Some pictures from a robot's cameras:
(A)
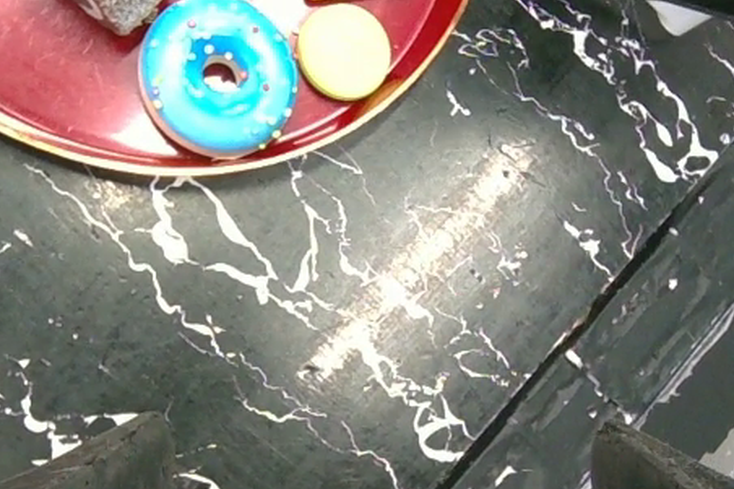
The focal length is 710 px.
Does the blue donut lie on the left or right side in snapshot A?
left

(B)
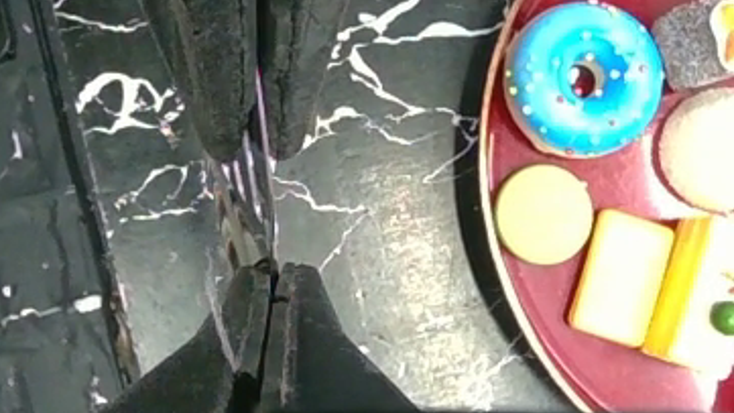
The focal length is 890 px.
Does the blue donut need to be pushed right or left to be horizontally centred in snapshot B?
left

